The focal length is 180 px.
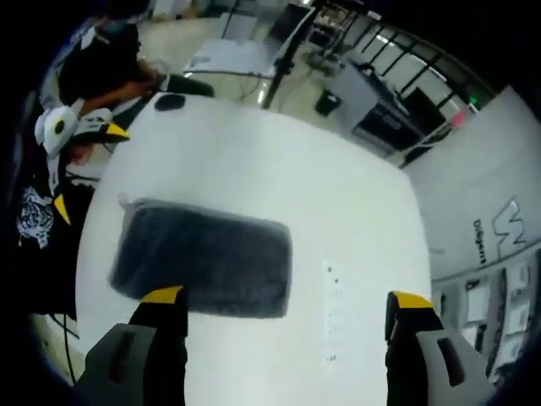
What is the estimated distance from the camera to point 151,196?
29.8cm

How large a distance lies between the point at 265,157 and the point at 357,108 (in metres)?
1.972

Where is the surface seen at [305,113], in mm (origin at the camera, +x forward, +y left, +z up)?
(1891, -289, 1143)

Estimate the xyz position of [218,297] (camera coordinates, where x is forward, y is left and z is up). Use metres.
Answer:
(0.261, 0.104, -0.144)

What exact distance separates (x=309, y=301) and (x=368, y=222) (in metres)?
0.303

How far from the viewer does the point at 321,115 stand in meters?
2.016

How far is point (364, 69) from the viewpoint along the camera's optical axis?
1662 mm

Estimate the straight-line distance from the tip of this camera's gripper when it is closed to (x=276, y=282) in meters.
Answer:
0.195

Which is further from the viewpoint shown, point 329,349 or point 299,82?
point 299,82

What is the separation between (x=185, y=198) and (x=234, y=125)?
0.825 feet

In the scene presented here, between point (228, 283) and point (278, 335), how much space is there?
149mm

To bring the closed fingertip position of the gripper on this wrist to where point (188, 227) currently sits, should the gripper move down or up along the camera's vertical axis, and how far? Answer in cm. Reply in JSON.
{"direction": "up", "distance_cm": 2.7}

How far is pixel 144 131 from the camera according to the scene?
1.106 feet

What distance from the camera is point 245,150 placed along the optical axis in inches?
16.84

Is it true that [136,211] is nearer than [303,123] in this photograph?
Yes

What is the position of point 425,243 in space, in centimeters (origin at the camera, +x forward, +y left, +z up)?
(62.2, -66.7, -15.0)

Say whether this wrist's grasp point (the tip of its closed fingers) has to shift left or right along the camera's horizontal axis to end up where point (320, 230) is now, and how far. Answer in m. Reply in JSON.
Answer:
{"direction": "right", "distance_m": 0.083}

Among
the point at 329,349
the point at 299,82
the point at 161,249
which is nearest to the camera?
the point at 161,249

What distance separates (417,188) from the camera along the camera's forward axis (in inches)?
78.14

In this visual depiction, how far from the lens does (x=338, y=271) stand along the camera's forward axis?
396 mm

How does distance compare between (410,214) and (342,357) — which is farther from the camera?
(410,214)

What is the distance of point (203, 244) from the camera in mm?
282

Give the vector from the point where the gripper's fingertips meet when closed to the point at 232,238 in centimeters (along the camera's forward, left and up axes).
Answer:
(18.0, 9.6, 0.5)

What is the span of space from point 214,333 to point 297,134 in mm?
559

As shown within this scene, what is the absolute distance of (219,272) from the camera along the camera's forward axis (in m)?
0.275

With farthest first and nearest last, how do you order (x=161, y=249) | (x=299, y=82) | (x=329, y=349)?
1. (x=299, y=82)
2. (x=329, y=349)
3. (x=161, y=249)

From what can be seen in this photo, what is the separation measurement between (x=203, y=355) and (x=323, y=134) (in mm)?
706
